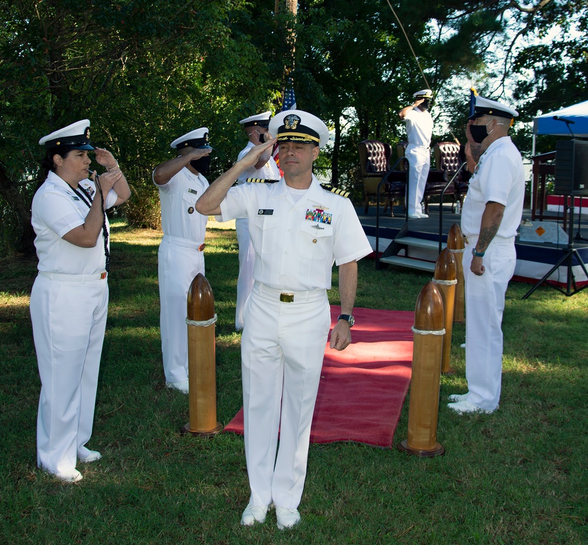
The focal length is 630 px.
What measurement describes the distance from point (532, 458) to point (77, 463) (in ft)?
10.3

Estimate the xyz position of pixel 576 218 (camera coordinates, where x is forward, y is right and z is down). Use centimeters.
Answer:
(1426, 636, -121)

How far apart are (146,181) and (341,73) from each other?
13.8 meters

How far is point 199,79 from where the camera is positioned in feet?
36.8

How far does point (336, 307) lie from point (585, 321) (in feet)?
10.6

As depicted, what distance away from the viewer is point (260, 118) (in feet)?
23.6

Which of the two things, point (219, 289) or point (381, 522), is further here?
point (219, 289)

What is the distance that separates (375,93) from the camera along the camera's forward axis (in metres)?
25.2

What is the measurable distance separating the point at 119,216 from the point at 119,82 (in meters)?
14.7

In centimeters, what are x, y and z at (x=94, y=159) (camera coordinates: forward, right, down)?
(913, -288, -162)

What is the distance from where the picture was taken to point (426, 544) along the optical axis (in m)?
3.44

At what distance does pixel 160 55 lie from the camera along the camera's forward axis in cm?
803

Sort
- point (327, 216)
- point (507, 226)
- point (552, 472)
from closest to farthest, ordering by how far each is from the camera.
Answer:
point (327, 216)
point (552, 472)
point (507, 226)

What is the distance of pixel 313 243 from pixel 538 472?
2.26 meters

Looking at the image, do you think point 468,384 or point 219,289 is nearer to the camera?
point 468,384

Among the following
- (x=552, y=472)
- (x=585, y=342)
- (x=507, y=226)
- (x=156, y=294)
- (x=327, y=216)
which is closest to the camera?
(x=327, y=216)

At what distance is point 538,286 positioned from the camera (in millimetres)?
9281

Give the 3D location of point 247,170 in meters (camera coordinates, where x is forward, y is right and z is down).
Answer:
(7.31, -0.54, -1.17)

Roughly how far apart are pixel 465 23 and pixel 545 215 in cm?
604

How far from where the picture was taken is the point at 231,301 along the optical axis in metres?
9.09

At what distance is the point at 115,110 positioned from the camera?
887cm

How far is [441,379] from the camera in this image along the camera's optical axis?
604 centimetres

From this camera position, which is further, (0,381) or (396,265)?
(396,265)
